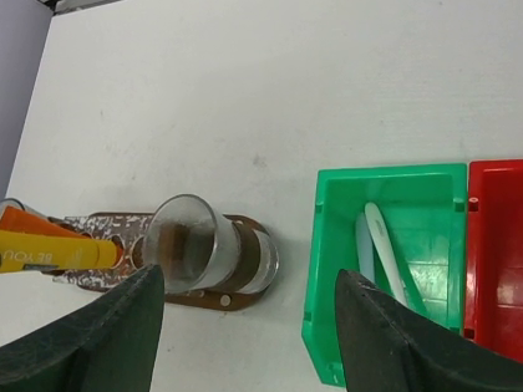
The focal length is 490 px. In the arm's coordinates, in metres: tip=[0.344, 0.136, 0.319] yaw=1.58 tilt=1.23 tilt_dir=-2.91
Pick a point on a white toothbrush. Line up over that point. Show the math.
White toothbrush: at (381, 240)
Spot straight below the gripper: (448, 334)
Offset right in the image ≈ -0.045 m
Offset up in the image ≈ 0.081 m
Image right, in the arm's axes = (cos(yaw), sin(yaw)) = (cos(1.58), sin(1.58)) = (-0.009, 1.000)
Image up, in the arm's axes = (-sin(yaw), cos(yaw)) = (-1.000, -0.009)
Move = offset right * image right + offset up * image up = -0.045 * (-0.009, 1.000) + 0.081 * (-1.000, -0.009) = (-0.081, -0.046) m
Target = tip + move = (0.344, 0.136) + (-0.081, -0.046) = (0.263, 0.090) m
Length of the move = sqrt((-0.081)^2 + (-0.046)^2) = 0.093 m
Lined up already (within 0.02 m)? 0.093 >= 0.02, so no
